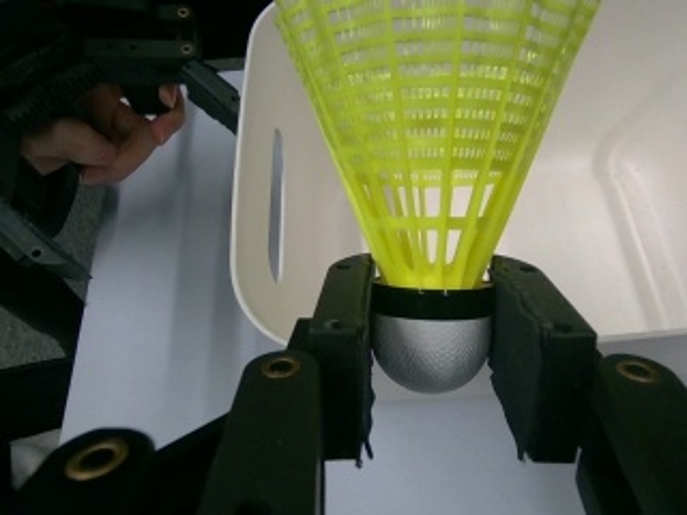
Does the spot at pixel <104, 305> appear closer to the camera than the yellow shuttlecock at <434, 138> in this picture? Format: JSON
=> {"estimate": false}
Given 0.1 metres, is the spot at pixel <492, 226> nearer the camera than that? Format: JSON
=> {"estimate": true}
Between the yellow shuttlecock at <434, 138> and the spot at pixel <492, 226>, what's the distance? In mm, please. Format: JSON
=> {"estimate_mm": 20}
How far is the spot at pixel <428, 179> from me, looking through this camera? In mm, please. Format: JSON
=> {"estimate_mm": 77}
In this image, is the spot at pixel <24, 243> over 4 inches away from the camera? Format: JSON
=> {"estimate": true}
